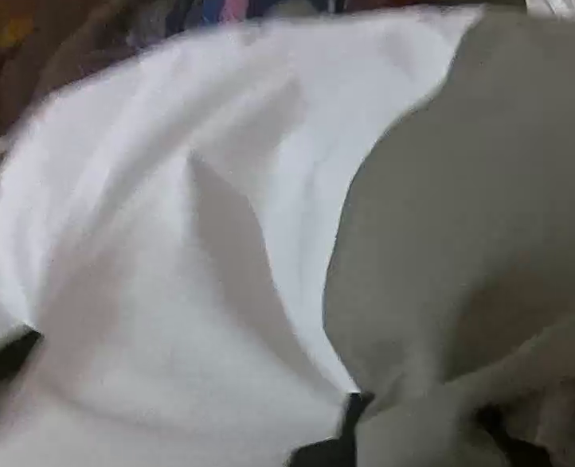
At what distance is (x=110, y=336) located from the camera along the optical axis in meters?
0.210

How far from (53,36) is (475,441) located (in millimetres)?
2450

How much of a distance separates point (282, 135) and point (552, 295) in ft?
0.435

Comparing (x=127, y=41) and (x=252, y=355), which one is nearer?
(x=252, y=355)

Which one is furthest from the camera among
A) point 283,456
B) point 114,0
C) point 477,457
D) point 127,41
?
point 114,0

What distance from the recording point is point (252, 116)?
21.1cm

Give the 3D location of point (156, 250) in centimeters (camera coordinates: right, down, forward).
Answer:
(-5.6, 0.6, 20.4)

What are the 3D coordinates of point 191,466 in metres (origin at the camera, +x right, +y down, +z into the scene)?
(-0.038, 0.079, 0.157)

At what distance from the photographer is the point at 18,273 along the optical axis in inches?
10.21

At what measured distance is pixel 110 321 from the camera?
212 mm

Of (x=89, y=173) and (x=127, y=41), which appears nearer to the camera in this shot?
(x=89, y=173)

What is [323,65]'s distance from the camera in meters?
0.212

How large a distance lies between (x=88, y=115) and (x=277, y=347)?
0.740 feet

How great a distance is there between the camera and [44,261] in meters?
0.248

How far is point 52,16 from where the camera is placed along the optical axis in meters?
2.380

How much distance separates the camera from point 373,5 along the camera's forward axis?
1.237 meters

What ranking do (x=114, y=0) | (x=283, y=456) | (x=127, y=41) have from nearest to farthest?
(x=283, y=456), (x=127, y=41), (x=114, y=0)

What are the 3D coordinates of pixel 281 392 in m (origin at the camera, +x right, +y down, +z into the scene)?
(-0.003, 0.053, 0.161)

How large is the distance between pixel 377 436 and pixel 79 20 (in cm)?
235.8

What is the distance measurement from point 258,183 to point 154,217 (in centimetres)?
5.0

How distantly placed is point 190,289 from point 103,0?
231.7 cm

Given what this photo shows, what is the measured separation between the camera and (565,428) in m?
0.119

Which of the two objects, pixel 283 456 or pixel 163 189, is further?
pixel 163 189
